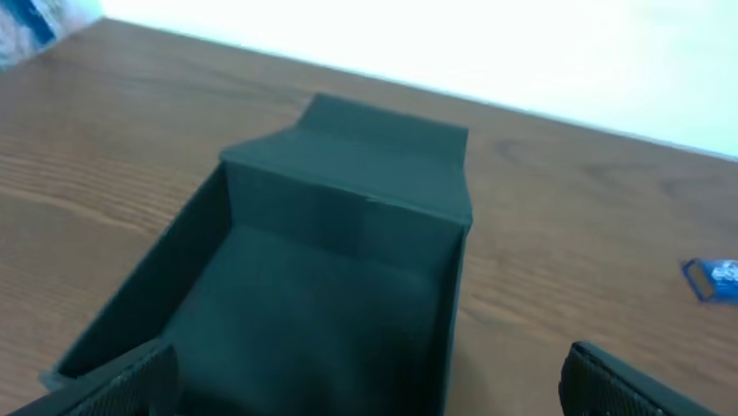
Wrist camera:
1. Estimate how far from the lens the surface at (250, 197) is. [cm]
I'd say 34.5 centimeters.
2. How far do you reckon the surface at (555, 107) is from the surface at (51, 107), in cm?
Around 62.6 centimeters, point to point.
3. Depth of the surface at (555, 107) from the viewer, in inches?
That's 22.9 inches.
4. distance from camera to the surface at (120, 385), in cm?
Looks like 7.3 centimeters.
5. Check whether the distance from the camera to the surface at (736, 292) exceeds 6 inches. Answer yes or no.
Yes
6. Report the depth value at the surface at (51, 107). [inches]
About 18.2 inches.
